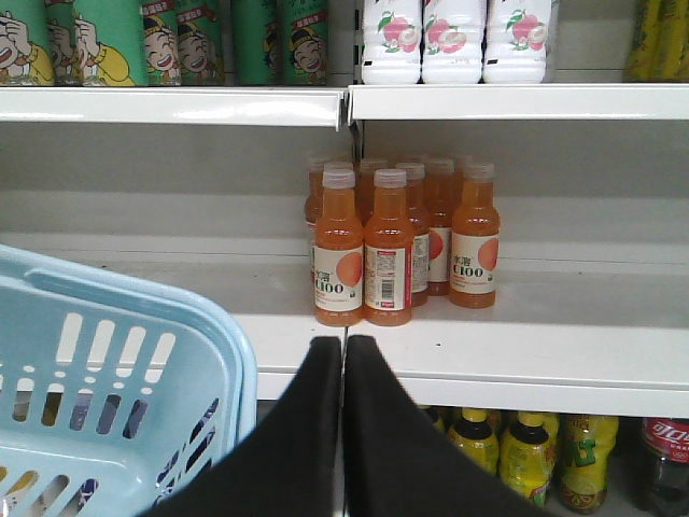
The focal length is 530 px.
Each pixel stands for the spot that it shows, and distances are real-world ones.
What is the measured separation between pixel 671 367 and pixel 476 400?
22.0cm

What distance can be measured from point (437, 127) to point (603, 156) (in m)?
0.258

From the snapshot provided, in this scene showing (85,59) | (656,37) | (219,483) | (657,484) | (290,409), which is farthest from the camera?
(657,484)

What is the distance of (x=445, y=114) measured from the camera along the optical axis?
477 mm

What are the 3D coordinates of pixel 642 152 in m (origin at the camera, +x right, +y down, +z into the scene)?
(0.459, -0.139, 0.817)

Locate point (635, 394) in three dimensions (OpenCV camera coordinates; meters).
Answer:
(0.302, 0.156, 0.550)

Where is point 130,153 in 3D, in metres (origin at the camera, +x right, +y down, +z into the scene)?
(-0.349, -0.149, 0.885)

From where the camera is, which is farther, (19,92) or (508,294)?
(508,294)

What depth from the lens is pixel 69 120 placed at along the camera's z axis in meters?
0.506

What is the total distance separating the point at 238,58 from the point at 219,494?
78.3 centimetres

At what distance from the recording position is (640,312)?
0.723 m

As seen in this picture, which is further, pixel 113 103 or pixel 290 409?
pixel 113 103

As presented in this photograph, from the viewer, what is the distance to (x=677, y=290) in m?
0.797

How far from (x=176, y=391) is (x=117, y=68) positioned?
0.369m

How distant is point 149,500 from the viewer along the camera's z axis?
0.314m

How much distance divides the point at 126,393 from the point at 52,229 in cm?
73.1

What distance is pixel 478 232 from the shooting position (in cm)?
70.5

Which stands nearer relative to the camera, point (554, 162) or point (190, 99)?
point (190, 99)

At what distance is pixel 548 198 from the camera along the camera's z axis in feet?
2.789

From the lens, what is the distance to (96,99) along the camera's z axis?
49.8 cm

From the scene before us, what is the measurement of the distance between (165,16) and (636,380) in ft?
2.115

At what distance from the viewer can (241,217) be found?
89.9 cm

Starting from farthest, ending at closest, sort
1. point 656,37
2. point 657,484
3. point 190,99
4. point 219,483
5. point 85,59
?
point 657,484 > point 656,37 > point 85,59 > point 190,99 > point 219,483
